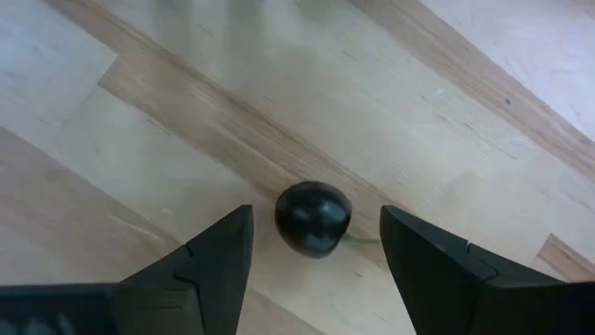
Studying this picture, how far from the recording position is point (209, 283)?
62 mm

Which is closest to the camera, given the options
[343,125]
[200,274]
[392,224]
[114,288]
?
[114,288]

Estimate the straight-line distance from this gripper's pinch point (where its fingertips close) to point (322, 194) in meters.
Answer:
0.009

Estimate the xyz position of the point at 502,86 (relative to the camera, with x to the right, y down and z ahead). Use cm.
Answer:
(8.7, -3.4, 12.6)

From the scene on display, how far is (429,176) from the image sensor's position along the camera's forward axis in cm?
12.3

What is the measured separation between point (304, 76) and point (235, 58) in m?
0.03

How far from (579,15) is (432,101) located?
77 mm

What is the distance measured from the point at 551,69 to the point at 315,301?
0.14 m

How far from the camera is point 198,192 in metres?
0.11

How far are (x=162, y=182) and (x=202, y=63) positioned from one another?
4.6 cm

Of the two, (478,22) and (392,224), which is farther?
(478,22)

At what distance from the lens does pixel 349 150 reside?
11.9 cm

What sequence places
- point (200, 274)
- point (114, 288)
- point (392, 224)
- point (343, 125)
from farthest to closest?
point (343, 125) → point (392, 224) → point (200, 274) → point (114, 288)

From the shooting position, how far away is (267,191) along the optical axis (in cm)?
11.6

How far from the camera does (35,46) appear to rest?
4.18 inches

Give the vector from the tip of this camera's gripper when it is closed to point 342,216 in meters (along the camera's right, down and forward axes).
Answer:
(0.007, -0.001, 0.003)

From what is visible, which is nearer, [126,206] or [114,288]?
[114,288]

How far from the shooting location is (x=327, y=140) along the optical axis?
4.65 inches

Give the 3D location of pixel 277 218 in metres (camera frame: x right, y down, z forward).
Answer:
(-0.006, 0.019, 0.113)

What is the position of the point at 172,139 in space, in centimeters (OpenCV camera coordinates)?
(-4.5, -1.1, 11.2)

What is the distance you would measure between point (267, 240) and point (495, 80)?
0.376 ft

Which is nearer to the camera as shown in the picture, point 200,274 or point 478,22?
point 200,274

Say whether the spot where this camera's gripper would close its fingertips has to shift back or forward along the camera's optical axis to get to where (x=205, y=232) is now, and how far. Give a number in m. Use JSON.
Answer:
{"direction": "back", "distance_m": 0.029}

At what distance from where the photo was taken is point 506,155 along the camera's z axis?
0.13 metres

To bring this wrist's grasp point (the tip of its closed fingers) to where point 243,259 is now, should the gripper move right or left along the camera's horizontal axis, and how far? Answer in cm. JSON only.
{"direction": "left", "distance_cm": 2.5}

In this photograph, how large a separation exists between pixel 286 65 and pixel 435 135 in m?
0.07

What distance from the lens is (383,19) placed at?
120 millimetres
